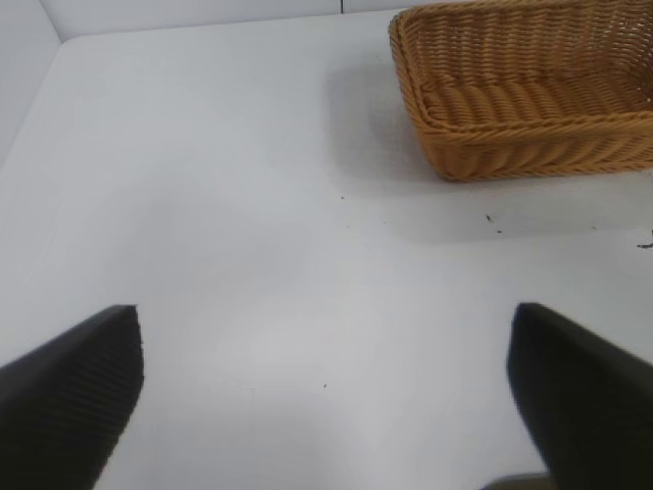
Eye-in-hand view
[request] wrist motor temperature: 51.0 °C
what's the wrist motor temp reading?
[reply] 51.0 °C
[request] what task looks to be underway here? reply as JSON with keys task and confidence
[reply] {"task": "unclear, possibly picking or placing items on a tabletop", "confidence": "low"}
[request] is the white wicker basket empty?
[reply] The wicker basket is brown, not white, and the part in view looks empty.
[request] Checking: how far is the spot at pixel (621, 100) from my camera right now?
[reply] Approximately 0.493 m.
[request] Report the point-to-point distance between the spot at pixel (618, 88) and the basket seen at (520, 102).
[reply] It's about 0.099 m.
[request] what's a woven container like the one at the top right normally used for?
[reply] It's normally used for holding or carrying things like bread, fruit or small household items.
